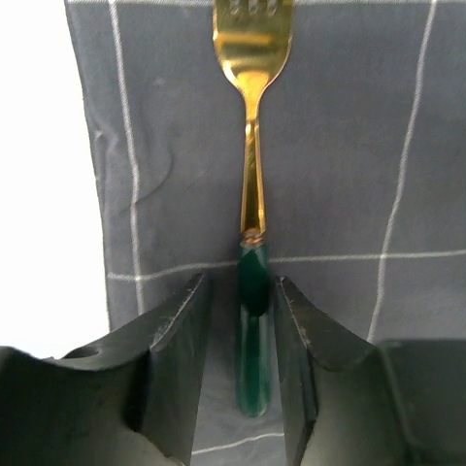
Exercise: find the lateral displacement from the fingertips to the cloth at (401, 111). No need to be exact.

2 inches right

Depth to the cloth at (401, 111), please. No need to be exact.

about 5 inches

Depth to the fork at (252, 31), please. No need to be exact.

about 4 inches

